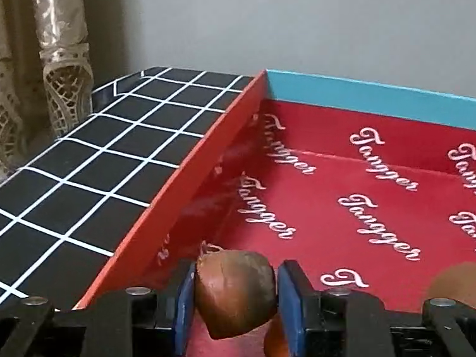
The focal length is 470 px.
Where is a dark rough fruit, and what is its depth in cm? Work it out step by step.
Position in the image: (236, 284)
Endpoints: (228, 250), (242, 333)
Size in pixels = sqrt((242 - 228)^2 + (333 - 250)^2) = 84 px
Actual size: about 2.6 cm
Distance from the camera = focal length * actual size / size in pixels = 470 * 2.6 / 84 = 14.5 cm
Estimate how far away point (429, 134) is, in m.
0.30
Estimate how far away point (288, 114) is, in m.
0.32
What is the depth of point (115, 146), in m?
0.34
